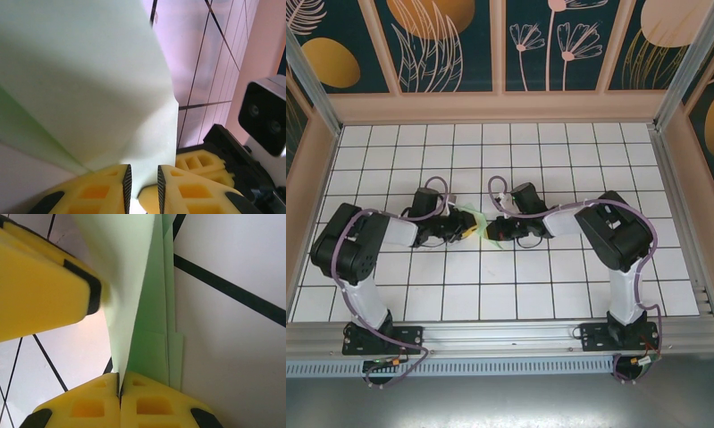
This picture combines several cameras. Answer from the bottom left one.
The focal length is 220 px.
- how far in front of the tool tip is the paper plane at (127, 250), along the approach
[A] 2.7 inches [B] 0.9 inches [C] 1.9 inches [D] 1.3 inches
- [B]
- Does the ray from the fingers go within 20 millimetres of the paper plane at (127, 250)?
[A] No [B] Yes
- [A]
